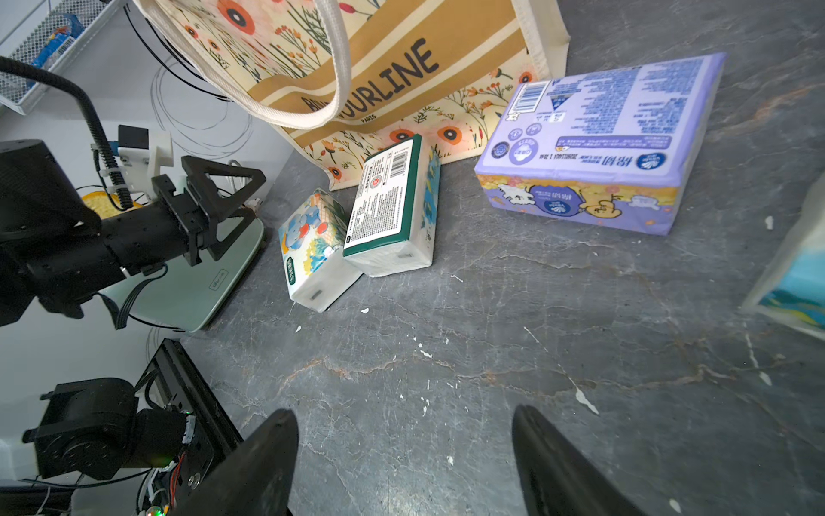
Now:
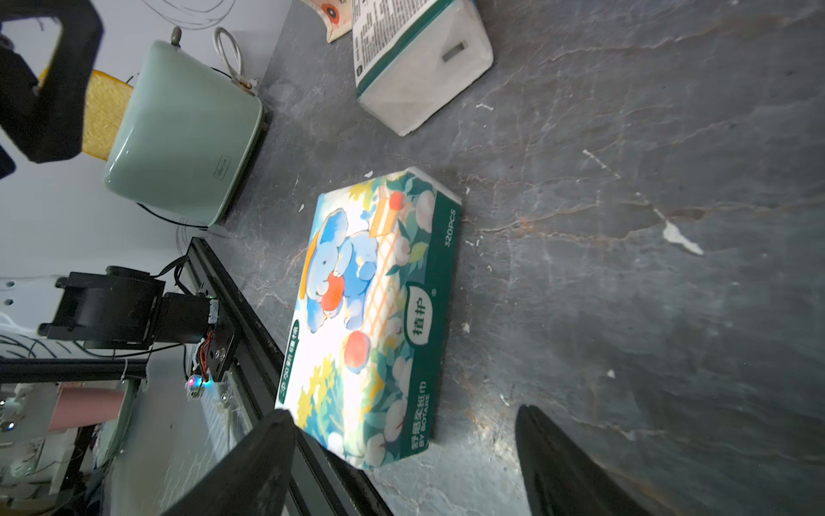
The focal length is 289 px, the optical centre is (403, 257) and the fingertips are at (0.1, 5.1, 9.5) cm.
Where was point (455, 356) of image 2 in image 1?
[442, 487]
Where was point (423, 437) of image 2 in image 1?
out of view
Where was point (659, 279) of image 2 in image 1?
[577, 430]
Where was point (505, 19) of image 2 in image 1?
[468, 219]
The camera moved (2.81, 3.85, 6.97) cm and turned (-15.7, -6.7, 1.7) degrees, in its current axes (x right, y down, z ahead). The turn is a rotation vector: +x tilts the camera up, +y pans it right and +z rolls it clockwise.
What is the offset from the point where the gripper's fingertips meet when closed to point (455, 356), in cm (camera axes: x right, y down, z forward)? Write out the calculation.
In image 1: (442, 487)
Lens distortion: small, but non-square pixels can throw off triangulation
Depth by eye ≈ 17.1 cm
Right of the camera ≈ 3.1 cm
Down from the camera ≈ 5.5 cm
From the fingertips = (right, down, depth) - fingertips = (3.1, 5.5, 17.1) - (0.1, 5.1, 9.5) = (3.0, 0.4, 7.6) cm
If I closed now, would that point be between the fingertips? no
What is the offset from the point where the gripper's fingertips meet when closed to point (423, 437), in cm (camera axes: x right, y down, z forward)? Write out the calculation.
In image 1: out of view, so can't triangulate
Depth by eye ≈ 15.7 cm
Right of the camera ≈ 1.0 cm
Down from the camera ≈ 9.1 cm
From the fingertips = (right, down, depth) - fingertips = (1.0, 9.1, 15.7) - (0.1, 5.1, 9.5) = (0.9, 4.0, 6.2) cm
If I closed now, would that point be between the fingertips? no
